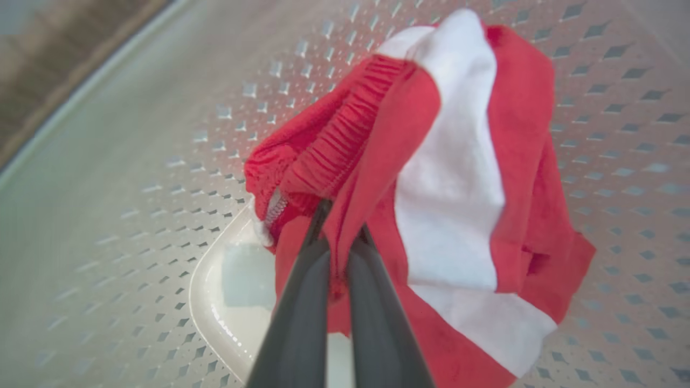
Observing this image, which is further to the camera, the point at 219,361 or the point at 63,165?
the point at 219,361

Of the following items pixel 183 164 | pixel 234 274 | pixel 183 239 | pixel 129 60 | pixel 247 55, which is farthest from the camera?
pixel 234 274

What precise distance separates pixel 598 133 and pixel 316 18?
0.150 m

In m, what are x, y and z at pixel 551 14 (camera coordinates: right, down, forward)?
(0.089, -0.074, 0.109)

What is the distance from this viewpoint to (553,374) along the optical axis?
0.136 meters

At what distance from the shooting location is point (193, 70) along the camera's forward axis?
84 millimetres

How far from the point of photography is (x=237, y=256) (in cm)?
20.0

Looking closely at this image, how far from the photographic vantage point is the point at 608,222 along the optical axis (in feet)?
0.484

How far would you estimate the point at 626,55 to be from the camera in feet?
0.331

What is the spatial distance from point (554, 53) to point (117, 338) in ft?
0.848

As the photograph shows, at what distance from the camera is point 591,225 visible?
0.158 metres

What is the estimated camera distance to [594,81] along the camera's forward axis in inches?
4.61

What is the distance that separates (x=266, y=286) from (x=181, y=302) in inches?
2.24

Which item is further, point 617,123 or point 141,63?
point 617,123

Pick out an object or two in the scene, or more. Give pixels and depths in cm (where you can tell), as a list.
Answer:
- basket (161,161): 10.6 cm
- red clothing (431,177)

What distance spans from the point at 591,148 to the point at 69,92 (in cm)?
21.6

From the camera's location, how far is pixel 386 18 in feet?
0.418

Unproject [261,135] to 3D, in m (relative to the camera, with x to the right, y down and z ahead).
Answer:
(-0.047, -0.028, 0.149)
